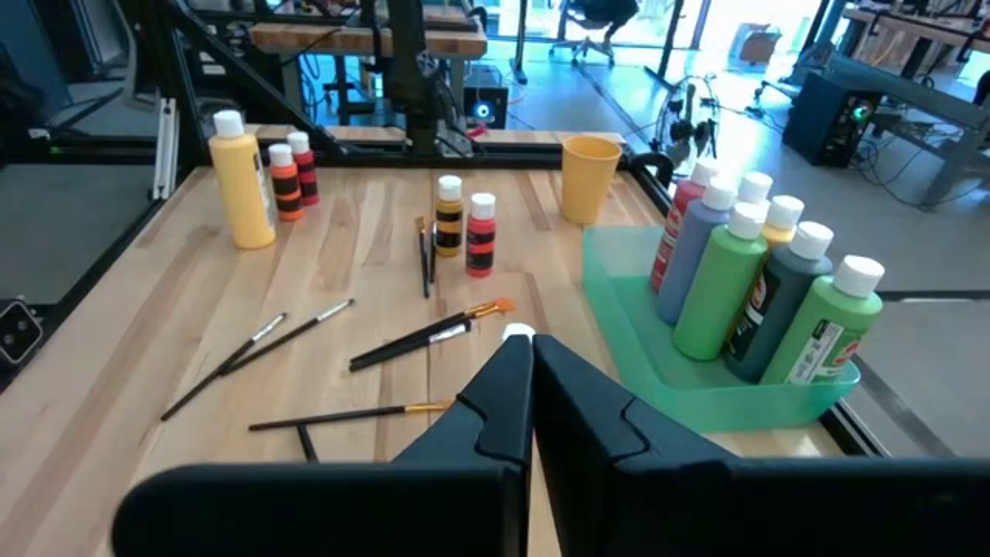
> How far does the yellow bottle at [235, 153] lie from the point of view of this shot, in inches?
About 21.6 inches.
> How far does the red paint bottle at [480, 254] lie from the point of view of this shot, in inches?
About 22.8 inches.
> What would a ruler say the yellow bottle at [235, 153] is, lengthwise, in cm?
About 16.2 centimeters.
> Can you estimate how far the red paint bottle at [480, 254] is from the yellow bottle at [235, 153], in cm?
About 29.3 centimeters.
